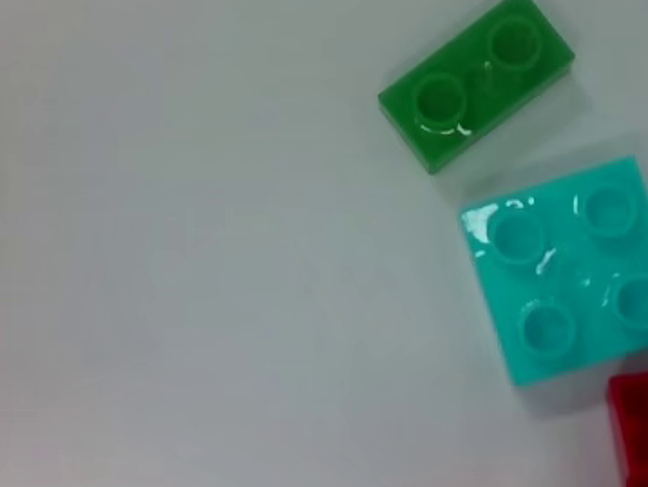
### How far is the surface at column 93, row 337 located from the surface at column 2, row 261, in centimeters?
distance from the surface at column 93, row 337 to the surface at column 2, row 261 is roughly 2.1 cm

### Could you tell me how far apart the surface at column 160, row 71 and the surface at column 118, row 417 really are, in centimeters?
The distance separating the surface at column 160, row 71 and the surface at column 118, row 417 is roughly 6.1 cm.

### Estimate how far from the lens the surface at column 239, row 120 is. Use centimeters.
Seen from the camera, the surface at column 239, row 120 lies at a depth of 19.6 cm.

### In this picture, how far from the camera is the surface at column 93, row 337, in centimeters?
Measured from the camera, the surface at column 93, row 337 is 19.6 cm away.

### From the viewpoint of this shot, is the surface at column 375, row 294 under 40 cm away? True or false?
true

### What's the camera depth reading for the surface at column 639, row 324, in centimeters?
The distance between the camera and the surface at column 639, row 324 comes out to 17.6 cm.

